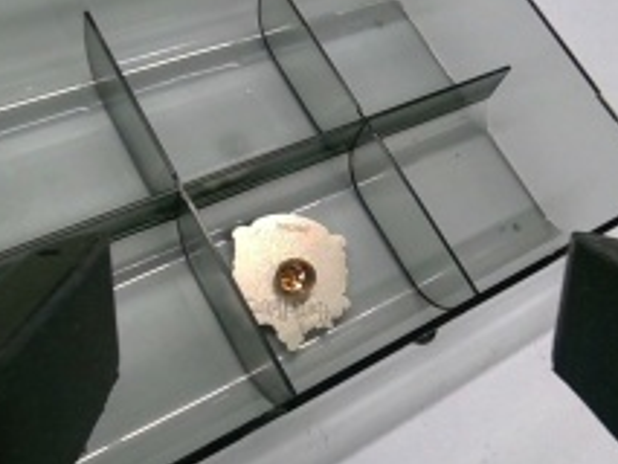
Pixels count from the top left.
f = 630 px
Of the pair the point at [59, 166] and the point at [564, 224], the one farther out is the point at [564, 224].
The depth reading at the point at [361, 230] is 19.6 cm.
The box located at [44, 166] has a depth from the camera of 17.7 cm.
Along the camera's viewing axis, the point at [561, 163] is 20.6 cm out.
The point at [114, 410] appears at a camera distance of 15.6 cm.
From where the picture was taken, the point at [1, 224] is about 16.7 cm away.
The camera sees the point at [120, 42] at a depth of 19.8 cm.
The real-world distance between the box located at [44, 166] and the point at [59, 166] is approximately 0.4 cm.
